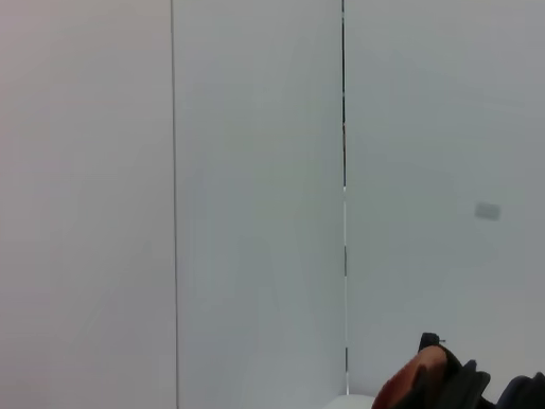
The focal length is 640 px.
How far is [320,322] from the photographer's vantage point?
0.881m

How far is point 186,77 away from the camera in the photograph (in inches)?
24.20

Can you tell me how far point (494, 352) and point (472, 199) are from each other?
204mm

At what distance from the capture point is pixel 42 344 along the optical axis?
0.465 metres

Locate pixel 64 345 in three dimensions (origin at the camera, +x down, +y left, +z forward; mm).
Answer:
(107, 157, 483)

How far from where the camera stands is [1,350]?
435 mm

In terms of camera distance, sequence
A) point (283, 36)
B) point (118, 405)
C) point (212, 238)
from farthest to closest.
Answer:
point (283, 36), point (212, 238), point (118, 405)

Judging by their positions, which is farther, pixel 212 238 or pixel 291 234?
pixel 291 234

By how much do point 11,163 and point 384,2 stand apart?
63.5 centimetres

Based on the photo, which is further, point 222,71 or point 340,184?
point 340,184

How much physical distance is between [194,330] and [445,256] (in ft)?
1.367

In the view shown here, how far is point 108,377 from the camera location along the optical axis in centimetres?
52.4

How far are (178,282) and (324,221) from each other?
0.334 meters

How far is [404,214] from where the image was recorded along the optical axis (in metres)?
0.921

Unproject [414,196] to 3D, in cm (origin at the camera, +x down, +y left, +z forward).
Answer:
(-1.1, -19.7, 91.4)

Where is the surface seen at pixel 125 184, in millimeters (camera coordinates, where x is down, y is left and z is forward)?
(-17, 124, 541)

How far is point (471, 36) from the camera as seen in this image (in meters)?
0.867

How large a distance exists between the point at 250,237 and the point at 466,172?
0.335 metres

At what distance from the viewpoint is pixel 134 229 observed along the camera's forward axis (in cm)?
55.1

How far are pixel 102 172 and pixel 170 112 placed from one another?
10.5 cm

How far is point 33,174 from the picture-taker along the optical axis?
1.498ft

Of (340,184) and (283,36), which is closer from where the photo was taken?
(283,36)

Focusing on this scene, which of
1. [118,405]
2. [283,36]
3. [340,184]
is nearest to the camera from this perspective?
[118,405]
